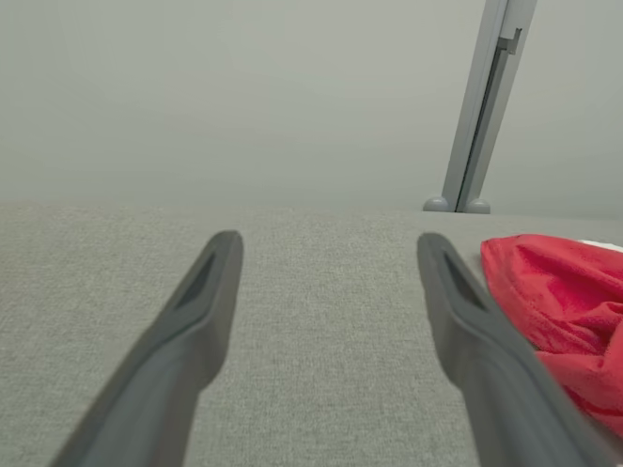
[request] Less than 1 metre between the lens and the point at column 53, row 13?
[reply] yes
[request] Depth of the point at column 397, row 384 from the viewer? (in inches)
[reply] About 9 inches.
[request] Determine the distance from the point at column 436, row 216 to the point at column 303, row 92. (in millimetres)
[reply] I'd say 329 millimetres.
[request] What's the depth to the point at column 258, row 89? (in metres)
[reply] 0.64 metres from the camera.
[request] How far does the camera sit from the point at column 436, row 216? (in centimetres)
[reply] Around 39 centimetres.
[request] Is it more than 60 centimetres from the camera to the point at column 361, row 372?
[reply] no
